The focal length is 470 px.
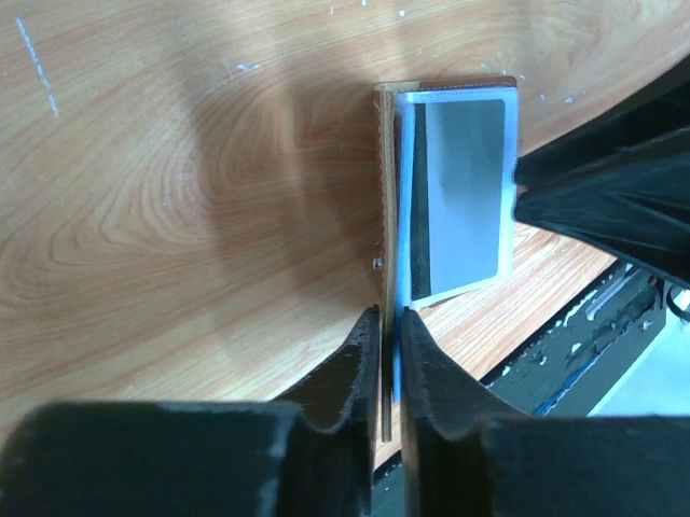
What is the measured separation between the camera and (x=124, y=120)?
140 mm

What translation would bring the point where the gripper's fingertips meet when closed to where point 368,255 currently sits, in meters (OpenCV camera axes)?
(-0.005, -0.020, 0.053)

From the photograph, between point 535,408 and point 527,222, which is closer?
point 527,222

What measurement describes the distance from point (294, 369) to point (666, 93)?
0.180 m

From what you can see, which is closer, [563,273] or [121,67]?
[121,67]

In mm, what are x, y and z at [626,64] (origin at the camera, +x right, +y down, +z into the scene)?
(179, -124, 278)

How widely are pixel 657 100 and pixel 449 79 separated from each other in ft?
0.273

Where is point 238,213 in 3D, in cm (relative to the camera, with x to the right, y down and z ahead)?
(-3.6, -1.5, 16.5)

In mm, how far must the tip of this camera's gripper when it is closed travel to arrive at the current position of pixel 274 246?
54

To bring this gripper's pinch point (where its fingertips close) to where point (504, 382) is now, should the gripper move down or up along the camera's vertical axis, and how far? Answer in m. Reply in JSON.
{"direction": "down", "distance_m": 0.061}

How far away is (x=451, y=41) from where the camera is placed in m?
0.197

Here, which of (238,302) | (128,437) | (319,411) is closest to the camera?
(128,437)

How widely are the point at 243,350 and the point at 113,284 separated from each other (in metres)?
0.051

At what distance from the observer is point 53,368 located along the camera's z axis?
14.6 cm

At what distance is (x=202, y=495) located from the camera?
0.032 metres

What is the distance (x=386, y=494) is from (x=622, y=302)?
0.254 meters

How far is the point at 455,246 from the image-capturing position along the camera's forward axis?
208mm

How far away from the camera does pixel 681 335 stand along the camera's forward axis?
0.468 meters

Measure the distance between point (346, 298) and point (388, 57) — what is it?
99 millimetres

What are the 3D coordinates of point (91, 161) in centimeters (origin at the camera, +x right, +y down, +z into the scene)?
(-7.0, -2.7, 13.8)

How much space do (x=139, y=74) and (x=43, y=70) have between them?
2.2cm

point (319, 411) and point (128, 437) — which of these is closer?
point (128, 437)

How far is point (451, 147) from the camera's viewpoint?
0.191 meters

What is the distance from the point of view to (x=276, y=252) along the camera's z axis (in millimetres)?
177

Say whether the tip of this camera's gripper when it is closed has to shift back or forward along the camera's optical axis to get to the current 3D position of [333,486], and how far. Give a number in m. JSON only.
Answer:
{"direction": "back", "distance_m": 0.092}

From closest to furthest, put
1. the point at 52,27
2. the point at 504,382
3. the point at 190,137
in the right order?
the point at 52,27, the point at 190,137, the point at 504,382

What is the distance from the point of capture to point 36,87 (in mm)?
128
